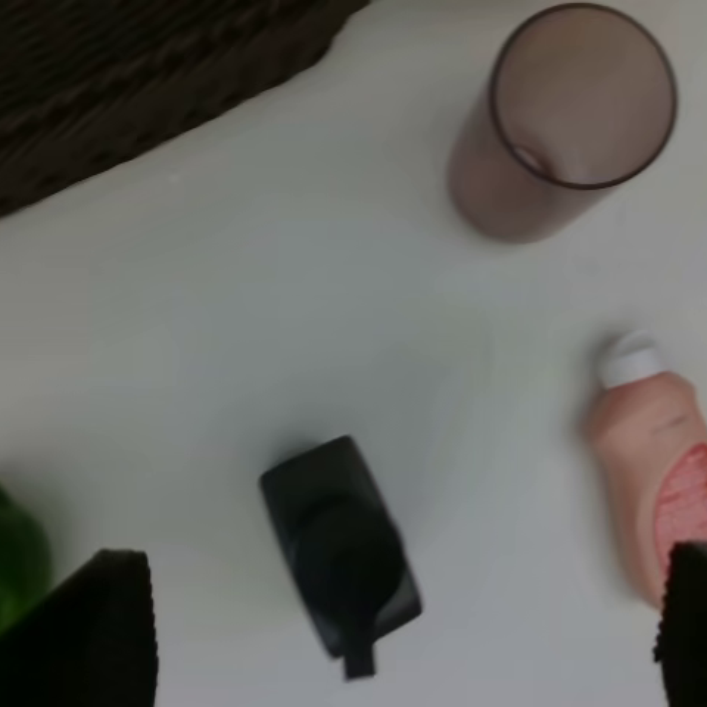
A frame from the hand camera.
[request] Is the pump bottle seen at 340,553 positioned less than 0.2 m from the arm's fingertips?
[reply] Yes
